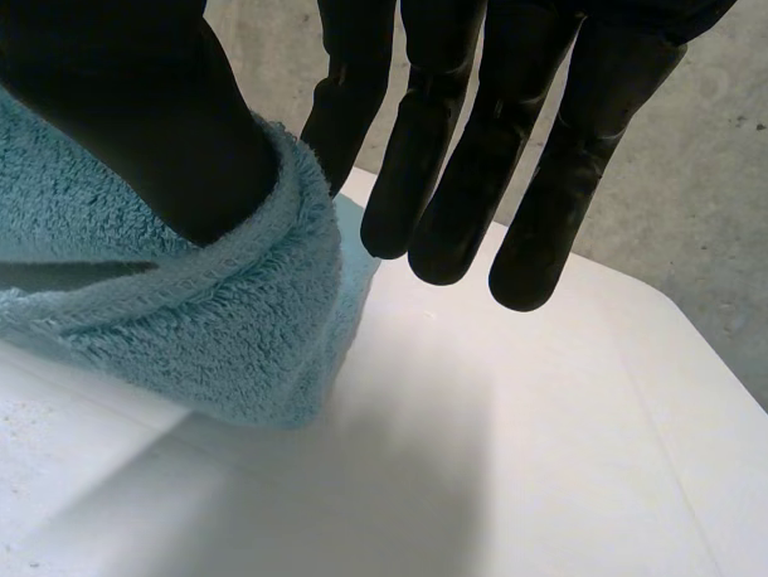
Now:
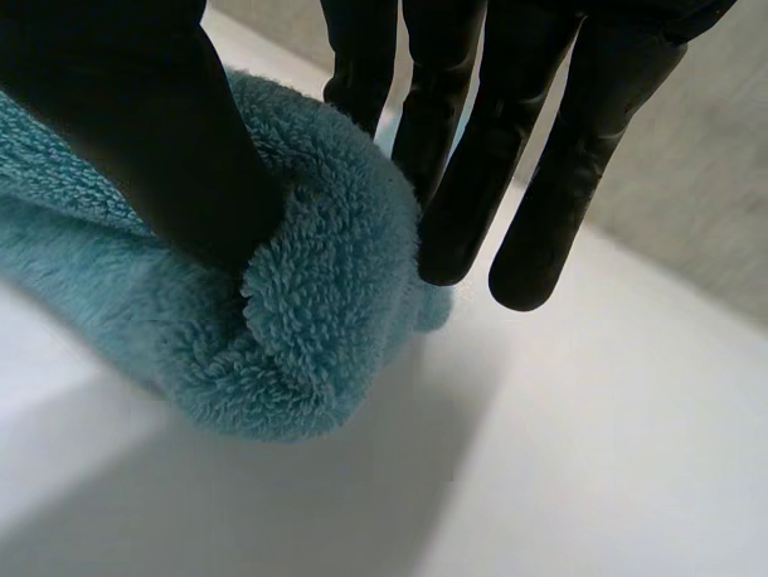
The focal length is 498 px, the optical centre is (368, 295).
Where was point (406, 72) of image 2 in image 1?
hidden
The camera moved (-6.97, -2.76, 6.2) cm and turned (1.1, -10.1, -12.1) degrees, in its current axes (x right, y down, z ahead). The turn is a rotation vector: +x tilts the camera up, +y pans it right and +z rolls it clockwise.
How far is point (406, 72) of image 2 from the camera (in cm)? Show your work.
In image 1: hidden, so can't triangulate
Depth ≈ 63.7 cm
